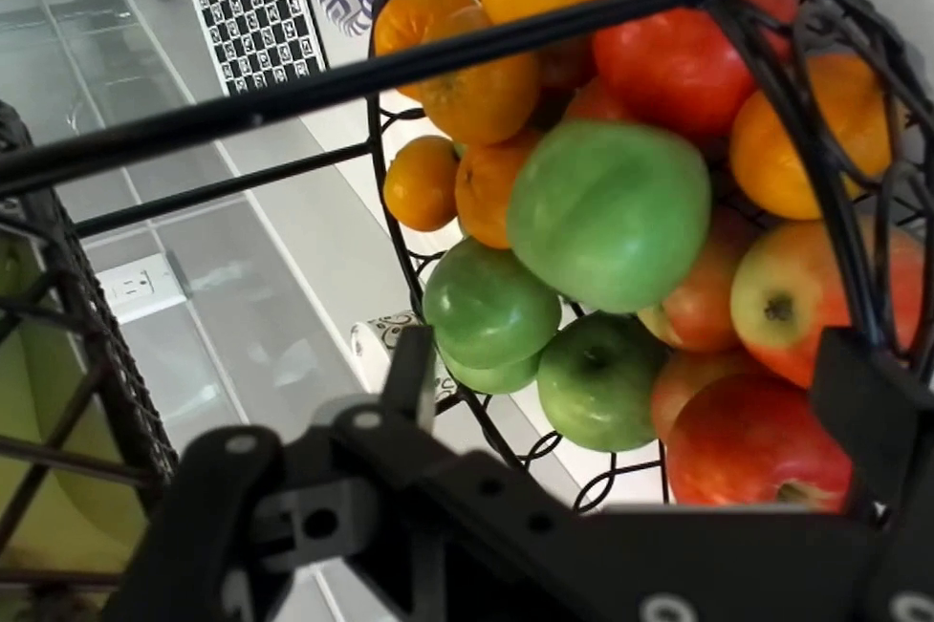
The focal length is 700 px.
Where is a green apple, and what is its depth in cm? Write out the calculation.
Pixel: (610, 198)
Edge pixels: (518, 176), (700, 246)
Apparent size = √((700 − 518)² + (246 − 176)²) = 195 px
True size ≈ 6.9 cm
Distance from the camera = focal length × true size / apparent size = 700 × 6.9 / 195 = 24.8 cm
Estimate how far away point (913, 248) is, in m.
0.22
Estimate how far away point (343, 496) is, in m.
0.11
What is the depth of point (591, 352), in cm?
36.7
